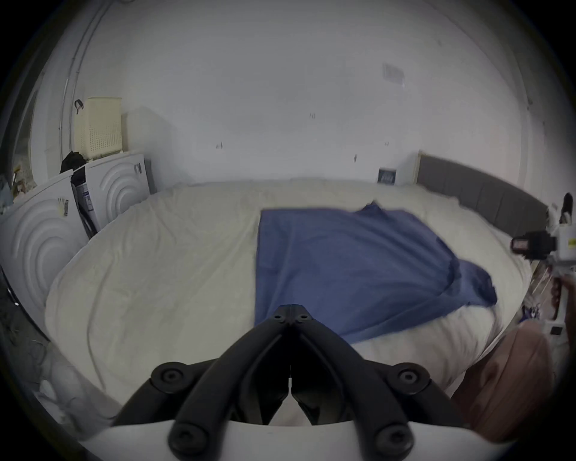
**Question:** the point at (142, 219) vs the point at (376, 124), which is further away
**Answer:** point at (376, 124)

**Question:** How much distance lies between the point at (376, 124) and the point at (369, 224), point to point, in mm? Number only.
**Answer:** 1023

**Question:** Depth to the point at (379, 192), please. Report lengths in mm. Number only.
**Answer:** 893

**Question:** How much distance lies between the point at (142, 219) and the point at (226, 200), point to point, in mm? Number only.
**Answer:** 390

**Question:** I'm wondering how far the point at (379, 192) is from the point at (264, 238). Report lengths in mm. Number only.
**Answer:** 787

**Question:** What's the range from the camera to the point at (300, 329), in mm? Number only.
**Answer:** 78

